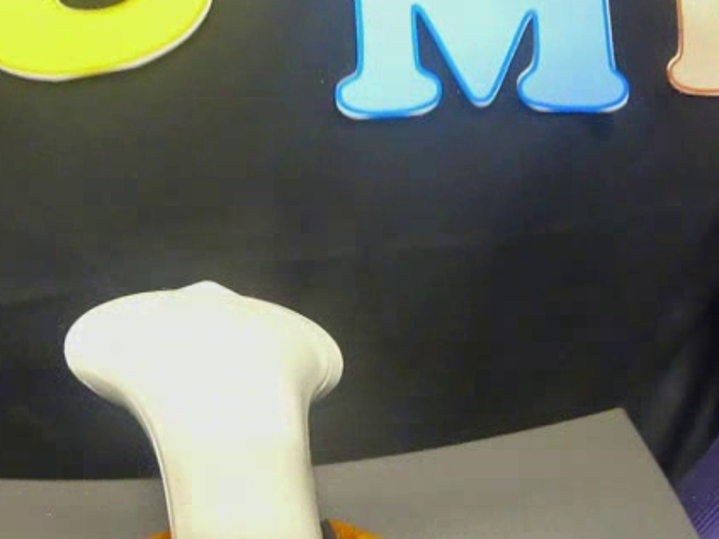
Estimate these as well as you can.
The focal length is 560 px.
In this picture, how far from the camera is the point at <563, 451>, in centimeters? 21.3 cm, roughly.
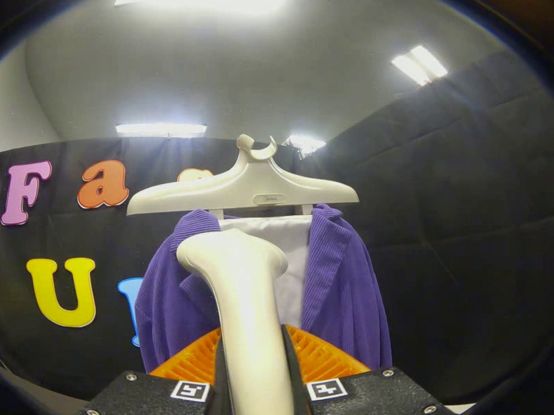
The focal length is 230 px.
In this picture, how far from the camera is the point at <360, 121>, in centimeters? 89.0 cm, roughly.
